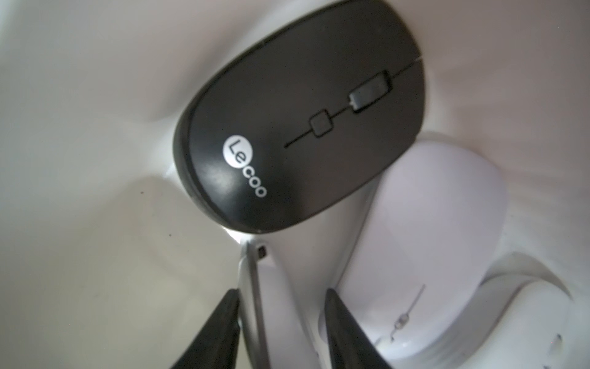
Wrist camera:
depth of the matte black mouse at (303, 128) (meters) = 0.069
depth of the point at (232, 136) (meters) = 0.068
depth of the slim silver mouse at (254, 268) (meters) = 0.086
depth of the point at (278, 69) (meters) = 0.068
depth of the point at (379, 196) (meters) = 0.082
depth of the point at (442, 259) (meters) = 0.085
